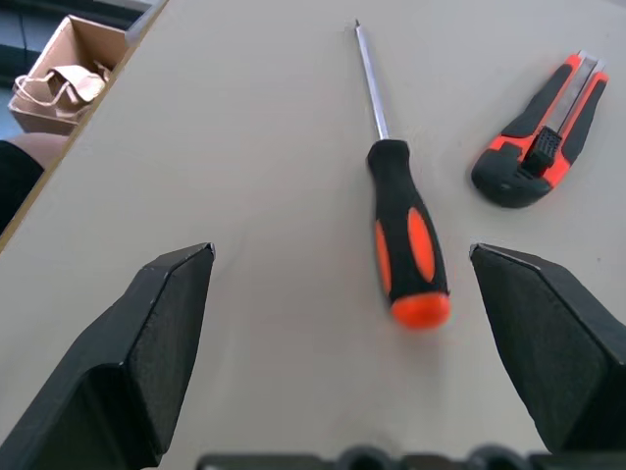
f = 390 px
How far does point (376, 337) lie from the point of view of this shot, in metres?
0.146

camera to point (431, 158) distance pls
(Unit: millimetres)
190

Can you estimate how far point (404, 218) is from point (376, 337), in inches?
1.9

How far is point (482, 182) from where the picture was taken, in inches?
7.2

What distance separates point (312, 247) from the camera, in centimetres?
15.8

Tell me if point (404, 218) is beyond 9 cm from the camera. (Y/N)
Y.

